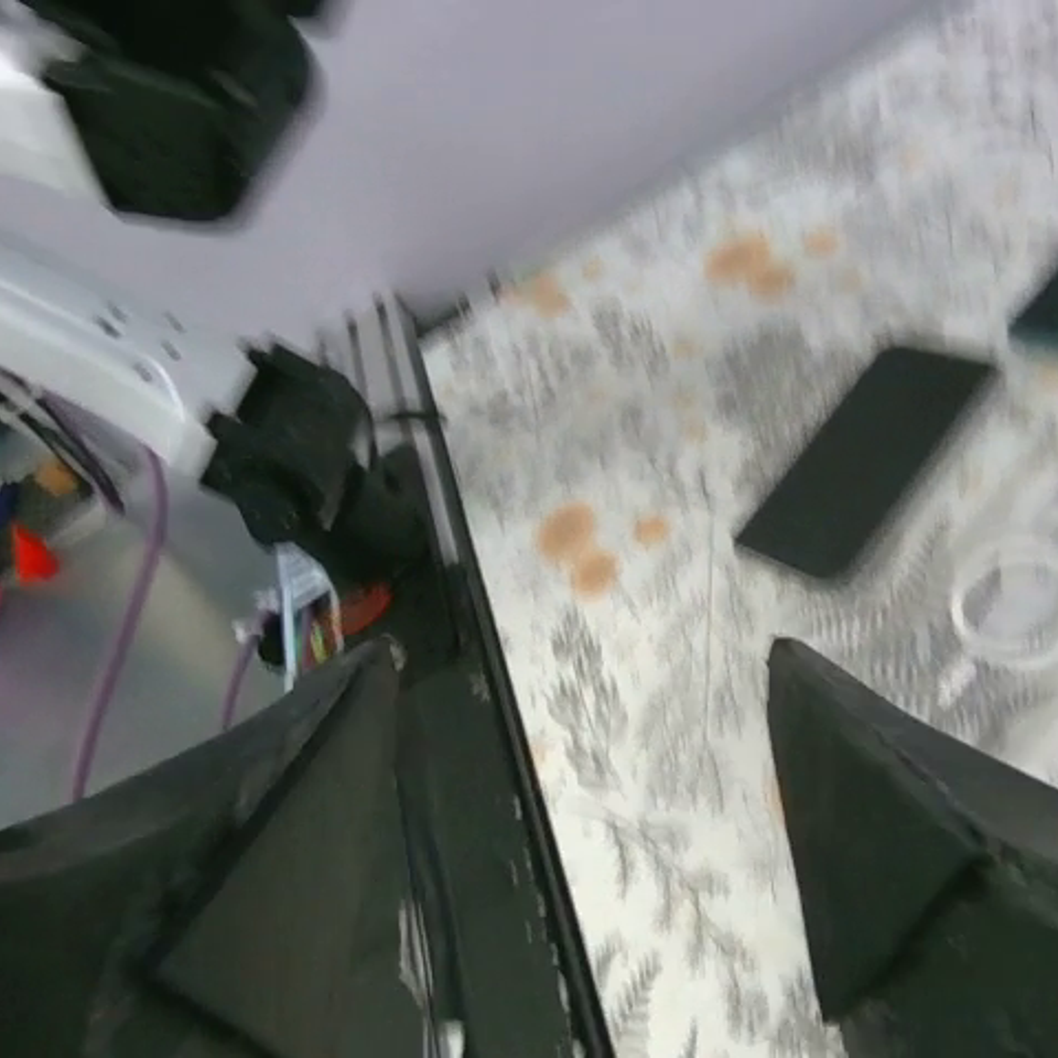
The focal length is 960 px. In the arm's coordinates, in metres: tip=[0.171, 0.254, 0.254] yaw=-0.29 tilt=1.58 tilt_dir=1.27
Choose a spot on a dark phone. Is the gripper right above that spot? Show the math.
Dark phone: at (858, 468)
Spot straight below the gripper: (931, 1024)
Offset right in the image ~ 0.024 m (measured parallel to the ground, though from here the point appears left of the landing spot)
Offset up in the image ~ 0.242 m
Image right, in the arm's axes = (cos(yaw), sin(yaw)) = (cos(-0.29), sin(-0.29)) = (0.958, -0.286)
Image up, in the arm's axes = (-sin(yaw), cos(yaw)) = (0.286, 0.958)
Move = offset right * image right + offset up * image up = 0.024 * (0.958, -0.286) + 0.242 * (0.286, 0.958) = (0.092, 0.225) m
Goal = tip + move = (0.171, 0.254) + (0.092, 0.225) = (0.263, 0.479) m
Length of the move = sqrt(0.092**2 + 0.225**2) = 0.243 m
Lined up (within 0.02 m)? 0.243 >= 0.02, so no
